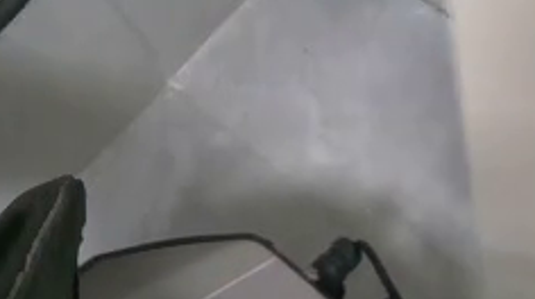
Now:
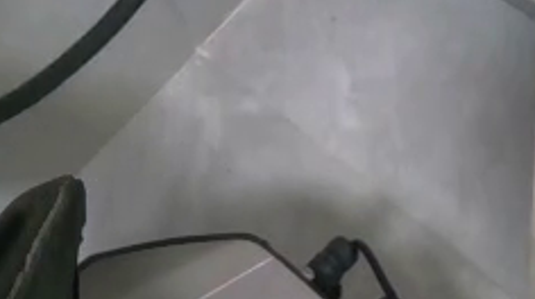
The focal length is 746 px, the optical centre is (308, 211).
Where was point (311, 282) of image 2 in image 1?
[315, 282]
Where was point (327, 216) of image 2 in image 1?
[332, 214]
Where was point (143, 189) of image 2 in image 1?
[151, 186]
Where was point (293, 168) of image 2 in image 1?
[299, 165]
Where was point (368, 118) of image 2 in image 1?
[374, 115]
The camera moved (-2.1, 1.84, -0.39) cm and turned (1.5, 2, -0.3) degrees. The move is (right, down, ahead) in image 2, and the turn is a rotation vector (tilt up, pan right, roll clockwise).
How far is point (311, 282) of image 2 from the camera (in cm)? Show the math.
Same point in image 1: (315, 282)
Lens distortion: small
Without the rotation = (315, 282) rotated by (-1.5, -2, 0.3) degrees = (289, 302)
Shift in x = 289 - 311 = -22 px
Pixels from centre = 289 - 308 = -19 px
Depth = (focal length * move right - pixels from centre * move ahead) / shift = (746 * (-2.1) - (-19) * (-0.39)) / (-22) = (-1566.6 - 7.41) / (-22) = -1574.01 / (-22) = 71.5 cm
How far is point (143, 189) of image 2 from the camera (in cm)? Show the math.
Same point in image 1: (151, 186)
Lens distortion: small
Without the rotation = (151, 186) rotated by (-1.5, -2, 0.3) degrees = (124, 205)
Shift in x = 124 - 143 = -19 px
Pixels from centre = 124 - 308 = -184 px
Depth = (focal length * move right - pixels from centre * move ahead) / shift = (746 * (-2.1) - (-184) * (-0.39)) / (-19) = (-1566.6 - 71.76) / (-19) = -1638.36 / (-19) = 86.2 cm
